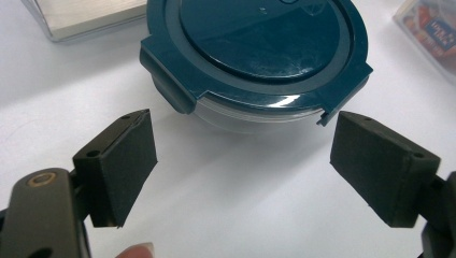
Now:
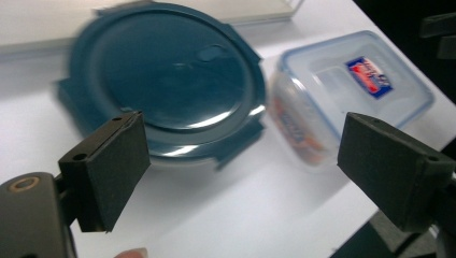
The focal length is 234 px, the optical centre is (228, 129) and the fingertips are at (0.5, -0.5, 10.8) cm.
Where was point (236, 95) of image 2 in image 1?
[331, 37]
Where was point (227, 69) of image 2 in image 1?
[314, 8]
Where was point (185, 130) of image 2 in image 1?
[283, 79]
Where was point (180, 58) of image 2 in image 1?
[263, 2]
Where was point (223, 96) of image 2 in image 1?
[317, 39]
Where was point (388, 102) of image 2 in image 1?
out of view
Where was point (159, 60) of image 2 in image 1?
[240, 6]
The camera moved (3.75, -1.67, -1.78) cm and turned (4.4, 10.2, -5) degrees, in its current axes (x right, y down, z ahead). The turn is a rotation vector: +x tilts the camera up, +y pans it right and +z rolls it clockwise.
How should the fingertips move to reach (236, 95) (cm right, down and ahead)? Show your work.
Match in image 1: (331, 37)
Lens distortion: small
Corrected for the turn = (331, 37) rotated by (-4.4, -10.2, 5) degrees = (289, 69)
Parallax in x = 289 - 236 = 53 px
Pixels from centre = 289 - 228 = 61 px
Depth = (focal length · move right - pixels from centre · move ahead) / parallax = (234 · 3.75 - 61 · (-1.78)) / 53 = (877.5 - (-108.58)) / 53 = 986.08 / 53 = 18.6 cm
Right of the camera = (x - centre x) · depth / focal length = (236 - 228) · 18.6 / 234 = 0.6 cm
Down from the camera = (y - centre y) · depth / focal length = (95 - 129) · 18.6 / 234 = -2.7 cm
Offset = (right, down, depth) - fingertips = (0.6, -2.7, 18.6) - (0.5, -0.5, 10.8) = (0.1, -2.2, 7.8) cm
Would closing now pinch that exact spot? no
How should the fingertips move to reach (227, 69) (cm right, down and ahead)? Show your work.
Match in image 1: (314, 8)
Lens distortion: small
Corrected for the turn = (314, 8) rotated by (-4.4, -10.2, 5) degrees = (276, 41)
Parallax in x = 276 - 227 = 49 px
Pixels from centre = 276 - 228 = 48 px
Depth = (focal length · move right - pixels from centre · move ahead) / parallax = (234 · 3.75 - 48 · (-1.78)) / 49 = (877.5 - (-85.44)) / 49 = 962.94 / 49 = 19.7 cm
Right of the camera = (x - centre x) · depth / focal length = (227 - 228) · 19.7 / 234 = -0.1 cm
Down from the camera = (y - centre y) · depth / focal length = (69 - 129) · 19.7 / 234 = -5.1 cm
Offset = (right, down, depth) - fingertips = (-0.1, -5.1, 19.7) - (0.5, -0.5, 10.8) = (-0.6, -4.6, 8.9) cm
Would closing now pinch that exact spot? no
